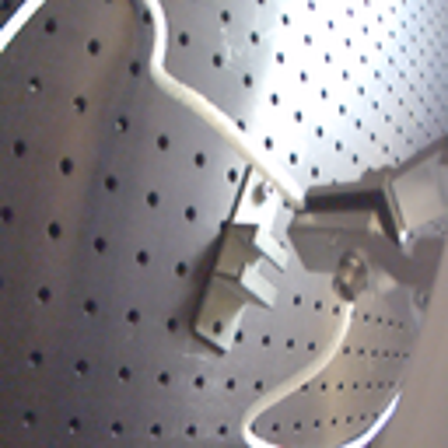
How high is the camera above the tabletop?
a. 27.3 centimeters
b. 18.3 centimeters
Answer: b. 18.3 centimeters
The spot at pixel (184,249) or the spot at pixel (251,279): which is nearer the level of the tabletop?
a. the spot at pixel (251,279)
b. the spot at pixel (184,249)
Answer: b. the spot at pixel (184,249)
